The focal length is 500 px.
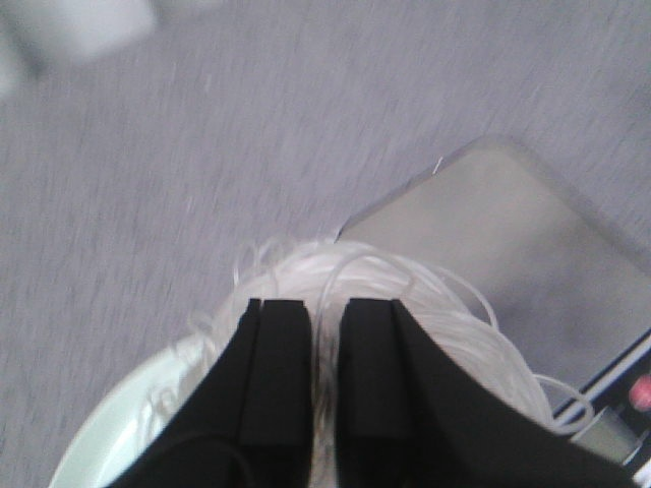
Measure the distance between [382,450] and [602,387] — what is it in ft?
0.700

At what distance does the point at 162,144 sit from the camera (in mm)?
388

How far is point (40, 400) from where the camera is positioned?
0.280 meters

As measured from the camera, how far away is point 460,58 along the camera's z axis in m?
0.420

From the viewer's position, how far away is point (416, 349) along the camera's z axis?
9.1cm

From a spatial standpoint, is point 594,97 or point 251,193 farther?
point 594,97

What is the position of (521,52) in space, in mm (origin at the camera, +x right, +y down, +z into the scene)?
(162, -141, 419)

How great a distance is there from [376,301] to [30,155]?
1.223ft

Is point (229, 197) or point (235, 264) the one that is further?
point (229, 197)

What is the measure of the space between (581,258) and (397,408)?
224 mm

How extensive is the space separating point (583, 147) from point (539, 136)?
0.099 ft

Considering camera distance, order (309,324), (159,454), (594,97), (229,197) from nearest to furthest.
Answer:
(159,454), (309,324), (229,197), (594,97)

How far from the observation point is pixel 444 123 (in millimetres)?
380

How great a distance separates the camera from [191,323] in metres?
0.296

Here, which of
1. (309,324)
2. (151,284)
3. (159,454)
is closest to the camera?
(159,454)

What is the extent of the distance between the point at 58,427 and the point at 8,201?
0.179 meters

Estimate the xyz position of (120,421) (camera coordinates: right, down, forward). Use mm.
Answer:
(-106, 103, 258)

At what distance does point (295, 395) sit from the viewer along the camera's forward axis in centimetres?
8.0

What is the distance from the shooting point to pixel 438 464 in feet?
0.223

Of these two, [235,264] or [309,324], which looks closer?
[309,324]

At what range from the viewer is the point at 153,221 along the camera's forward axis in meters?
0.347

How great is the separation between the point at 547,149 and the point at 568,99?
0.057 meters

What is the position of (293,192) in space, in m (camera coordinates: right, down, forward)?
(-0.023, -0.020, 0.353)
